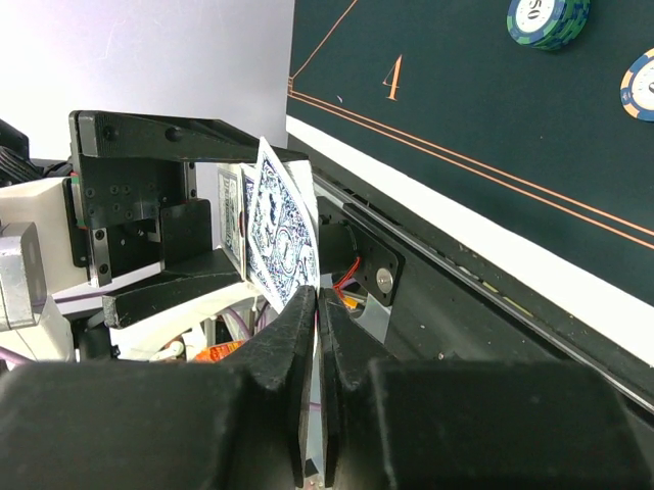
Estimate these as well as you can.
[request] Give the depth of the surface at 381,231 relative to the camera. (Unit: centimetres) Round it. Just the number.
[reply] 47
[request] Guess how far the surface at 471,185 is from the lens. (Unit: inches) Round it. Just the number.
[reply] 14
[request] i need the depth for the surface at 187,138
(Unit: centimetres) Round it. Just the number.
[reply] 22
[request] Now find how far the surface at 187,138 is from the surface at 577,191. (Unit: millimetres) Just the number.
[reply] 252
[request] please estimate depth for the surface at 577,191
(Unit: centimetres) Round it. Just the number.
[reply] 27
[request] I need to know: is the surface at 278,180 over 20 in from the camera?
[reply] no
